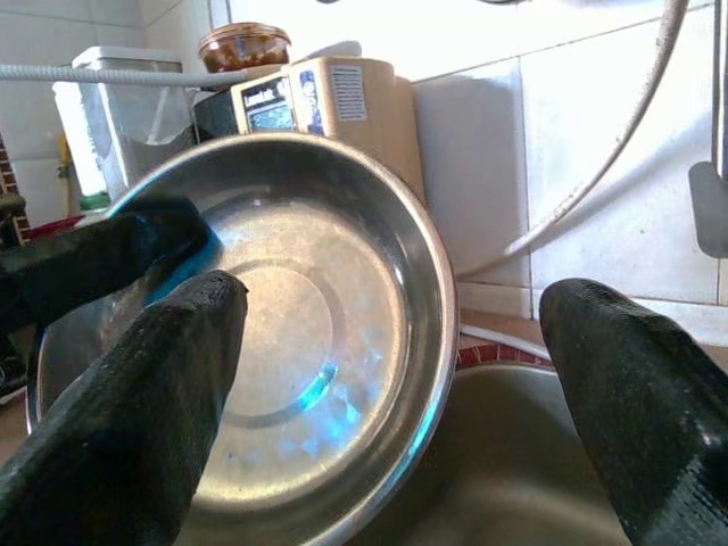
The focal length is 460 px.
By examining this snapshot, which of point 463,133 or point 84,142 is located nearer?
point 463,133

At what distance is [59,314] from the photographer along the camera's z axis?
0.174 m

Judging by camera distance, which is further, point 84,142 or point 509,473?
point 84,142

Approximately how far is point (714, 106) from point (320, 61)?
325mm

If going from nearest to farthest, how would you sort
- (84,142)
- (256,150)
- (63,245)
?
(63,245) → (256,150) → (84,142)

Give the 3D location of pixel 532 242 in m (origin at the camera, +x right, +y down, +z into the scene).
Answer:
(0.178, -0.026, 0.478)

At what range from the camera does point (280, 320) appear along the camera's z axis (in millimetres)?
195

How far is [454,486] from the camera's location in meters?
0.435

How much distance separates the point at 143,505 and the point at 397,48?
0.564 m

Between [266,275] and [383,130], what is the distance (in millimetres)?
300

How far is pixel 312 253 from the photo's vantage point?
20.4cm

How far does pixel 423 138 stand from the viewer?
1.768 ft

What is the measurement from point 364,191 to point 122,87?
434 mm

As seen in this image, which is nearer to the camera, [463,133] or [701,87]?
[701,87]

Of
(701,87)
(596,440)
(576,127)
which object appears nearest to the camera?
(596,440)

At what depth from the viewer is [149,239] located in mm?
194

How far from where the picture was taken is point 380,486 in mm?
145

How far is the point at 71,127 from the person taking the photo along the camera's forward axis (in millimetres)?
598

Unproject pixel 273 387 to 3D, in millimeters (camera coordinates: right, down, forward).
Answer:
(-37, 49, 185)

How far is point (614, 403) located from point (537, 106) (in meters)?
0.439

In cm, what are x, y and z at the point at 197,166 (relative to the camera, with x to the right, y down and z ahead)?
(-7.3, -4.4, 19.9)

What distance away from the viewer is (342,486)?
0.525 ft

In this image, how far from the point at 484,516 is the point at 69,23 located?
3.304ft
